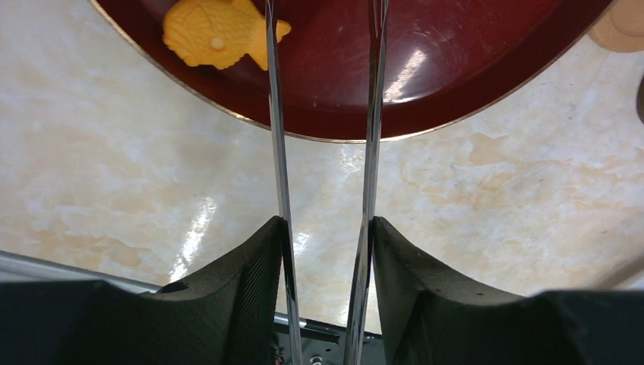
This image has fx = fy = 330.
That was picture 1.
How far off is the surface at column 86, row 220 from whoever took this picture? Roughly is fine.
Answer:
10 in.
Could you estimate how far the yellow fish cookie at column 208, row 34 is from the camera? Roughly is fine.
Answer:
7 in.
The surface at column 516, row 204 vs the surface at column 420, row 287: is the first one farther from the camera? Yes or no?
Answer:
Yes.
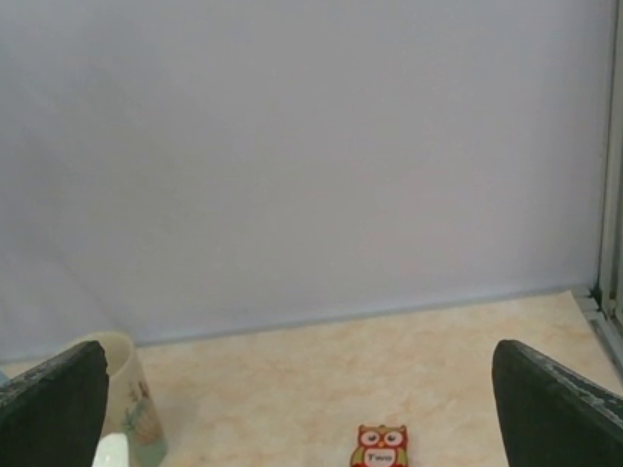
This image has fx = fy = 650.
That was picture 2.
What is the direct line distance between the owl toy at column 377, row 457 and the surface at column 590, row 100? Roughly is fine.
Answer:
18 in.
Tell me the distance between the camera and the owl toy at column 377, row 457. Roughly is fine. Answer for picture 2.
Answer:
24 in.
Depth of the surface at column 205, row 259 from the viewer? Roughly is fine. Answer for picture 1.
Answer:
11 in.
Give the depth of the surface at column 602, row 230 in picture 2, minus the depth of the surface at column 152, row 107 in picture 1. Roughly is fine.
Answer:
23 in.
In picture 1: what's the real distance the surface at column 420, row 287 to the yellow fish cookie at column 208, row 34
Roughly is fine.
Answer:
6 in.
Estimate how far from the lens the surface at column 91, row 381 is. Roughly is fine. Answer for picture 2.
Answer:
5 in.
